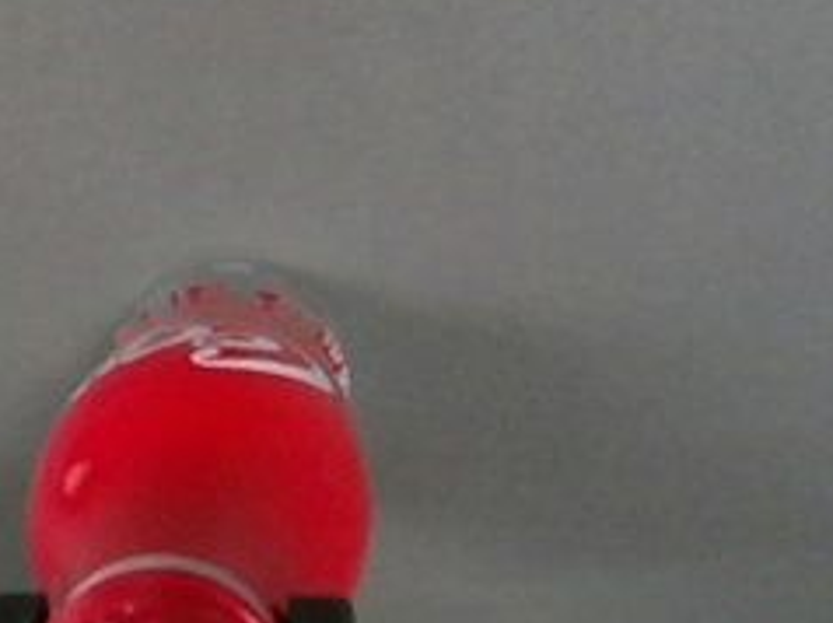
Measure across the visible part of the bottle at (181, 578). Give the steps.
Real size ≈ 4.1 cm
Endpoints: (36, 571), (350, 588)
Size in pixels = √((350 − 36)² + (588 − 571)²) = 314 px
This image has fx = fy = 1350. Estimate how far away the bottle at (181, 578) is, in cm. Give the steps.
Distance = focal length × real size ÷ size in pixels = 1350 × 4.1 ÷ 314 = 17.6 cm
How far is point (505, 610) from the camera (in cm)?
30.7
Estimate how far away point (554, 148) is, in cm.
29.9
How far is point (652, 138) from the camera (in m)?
0.298
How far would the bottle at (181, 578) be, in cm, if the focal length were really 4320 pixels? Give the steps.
Distance = focal length × real size ÷ size in pixels = 4320 × 4.1 ÷ 314 = 56.4 cm
